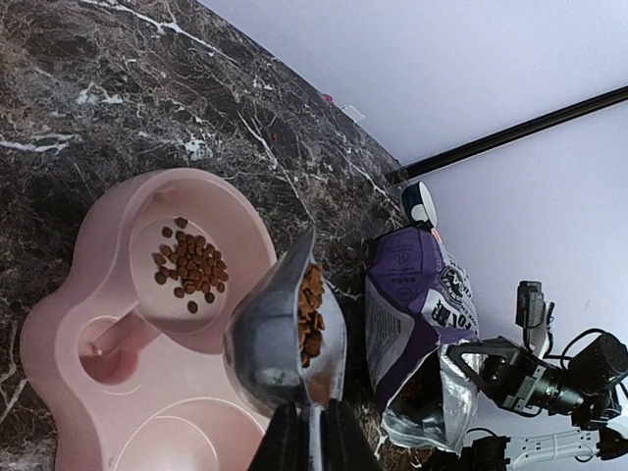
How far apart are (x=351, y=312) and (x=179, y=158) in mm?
296

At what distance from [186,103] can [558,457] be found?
2.683 ft

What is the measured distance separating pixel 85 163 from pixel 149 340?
0.458 feet

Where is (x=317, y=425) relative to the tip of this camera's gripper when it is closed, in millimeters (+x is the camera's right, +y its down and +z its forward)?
(1, -7, -17)

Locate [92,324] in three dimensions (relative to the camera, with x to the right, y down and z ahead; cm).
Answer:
(-10.8, 4.4, 14.3)

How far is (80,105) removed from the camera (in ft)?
0.685

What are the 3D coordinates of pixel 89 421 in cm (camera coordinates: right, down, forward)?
(-10.5, 9.0, 12.3)

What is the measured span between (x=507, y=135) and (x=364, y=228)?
596 mm

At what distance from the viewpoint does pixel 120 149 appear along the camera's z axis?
234mm

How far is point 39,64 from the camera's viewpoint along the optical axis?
0.591 feet

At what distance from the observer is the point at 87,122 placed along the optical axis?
0.698 ft

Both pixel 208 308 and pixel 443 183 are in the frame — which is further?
pixel 443 183

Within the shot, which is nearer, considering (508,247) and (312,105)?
(312,105)

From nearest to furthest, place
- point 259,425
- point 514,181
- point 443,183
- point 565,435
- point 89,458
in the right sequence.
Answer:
1. point 89,458
2. point 259,425
3. point 565,435
4. point 514,181
5. point 443,183

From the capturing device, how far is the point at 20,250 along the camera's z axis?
154 millimetres

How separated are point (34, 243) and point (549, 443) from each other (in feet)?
2.603

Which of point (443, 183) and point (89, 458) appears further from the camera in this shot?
point (443, 183)

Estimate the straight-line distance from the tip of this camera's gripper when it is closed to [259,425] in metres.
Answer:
0.138

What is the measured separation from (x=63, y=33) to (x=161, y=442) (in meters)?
0.333

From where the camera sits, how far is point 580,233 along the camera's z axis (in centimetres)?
66.1

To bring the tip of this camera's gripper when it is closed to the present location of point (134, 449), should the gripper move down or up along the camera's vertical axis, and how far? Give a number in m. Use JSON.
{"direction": "down", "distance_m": 0.085}

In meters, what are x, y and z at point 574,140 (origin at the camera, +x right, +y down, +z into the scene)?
(0.741, -0.264, 0.696)

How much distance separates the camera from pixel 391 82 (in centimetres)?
62.3

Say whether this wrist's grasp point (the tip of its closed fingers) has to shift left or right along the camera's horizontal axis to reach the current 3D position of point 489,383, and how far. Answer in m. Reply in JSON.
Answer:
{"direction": "right", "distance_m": 0.206}

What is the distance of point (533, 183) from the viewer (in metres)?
0.763

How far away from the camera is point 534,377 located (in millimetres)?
287

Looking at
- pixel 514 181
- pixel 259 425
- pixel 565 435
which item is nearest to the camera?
pixel 259 425
